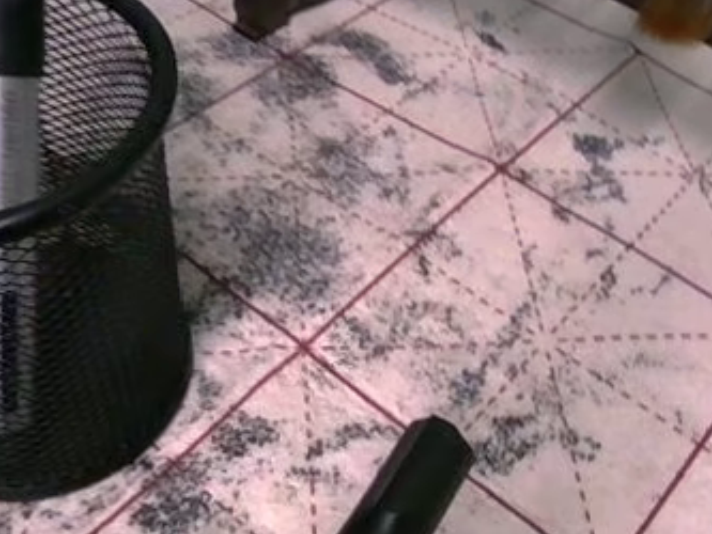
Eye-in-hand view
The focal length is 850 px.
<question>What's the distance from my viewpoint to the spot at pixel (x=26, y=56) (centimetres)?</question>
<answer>17.2 centimetres</answer>
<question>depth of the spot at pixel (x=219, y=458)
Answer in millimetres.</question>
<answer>215 millimetres</answer>
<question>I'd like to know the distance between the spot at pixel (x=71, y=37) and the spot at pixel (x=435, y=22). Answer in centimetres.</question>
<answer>19.1 centimetres</answer>
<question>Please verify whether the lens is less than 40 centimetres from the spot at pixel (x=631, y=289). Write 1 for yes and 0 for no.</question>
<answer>1</answer>
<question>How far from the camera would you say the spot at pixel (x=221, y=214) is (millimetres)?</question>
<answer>271 millimetres</answer>
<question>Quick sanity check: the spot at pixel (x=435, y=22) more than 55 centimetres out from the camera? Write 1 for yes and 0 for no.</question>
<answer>0</answer>
